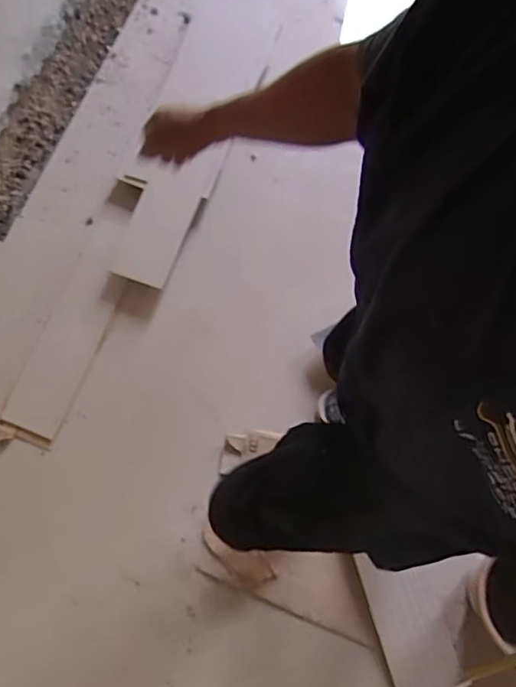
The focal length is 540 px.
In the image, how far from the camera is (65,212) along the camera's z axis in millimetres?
1469

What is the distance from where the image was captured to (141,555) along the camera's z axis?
1.270 m

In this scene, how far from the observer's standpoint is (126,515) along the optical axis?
1292mm

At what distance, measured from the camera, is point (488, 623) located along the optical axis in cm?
116.2

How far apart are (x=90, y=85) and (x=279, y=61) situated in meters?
0.592

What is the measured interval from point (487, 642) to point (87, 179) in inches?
59.86

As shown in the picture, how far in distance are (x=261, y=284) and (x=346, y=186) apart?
342 mm

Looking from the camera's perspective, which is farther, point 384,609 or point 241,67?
point 241,67

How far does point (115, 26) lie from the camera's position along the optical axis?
164.7 cm

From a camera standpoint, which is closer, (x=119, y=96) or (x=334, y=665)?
(x=334, y=665)

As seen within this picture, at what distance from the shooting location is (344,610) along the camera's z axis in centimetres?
126.1

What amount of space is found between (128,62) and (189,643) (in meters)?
1.596

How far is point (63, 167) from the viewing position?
1.484 metres

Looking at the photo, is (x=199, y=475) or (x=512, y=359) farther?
(x=199, y=475)

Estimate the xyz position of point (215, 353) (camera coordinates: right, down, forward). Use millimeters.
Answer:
(-114, 23, 1416)

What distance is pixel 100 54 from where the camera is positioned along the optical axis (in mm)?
1650

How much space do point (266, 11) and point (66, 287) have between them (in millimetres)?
1059

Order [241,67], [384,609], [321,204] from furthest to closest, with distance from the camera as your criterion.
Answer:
[241,67] > [321,204] > [384,609]

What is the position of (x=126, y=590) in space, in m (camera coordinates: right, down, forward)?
(-0.307, 0.571, 1.264)

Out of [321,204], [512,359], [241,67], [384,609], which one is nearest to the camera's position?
[512,359]

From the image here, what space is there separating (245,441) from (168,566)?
33.9 centimetres

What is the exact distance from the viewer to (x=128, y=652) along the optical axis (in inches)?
49.40

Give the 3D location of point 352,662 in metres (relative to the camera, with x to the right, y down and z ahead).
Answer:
(0.211, 0.717, 1.259)
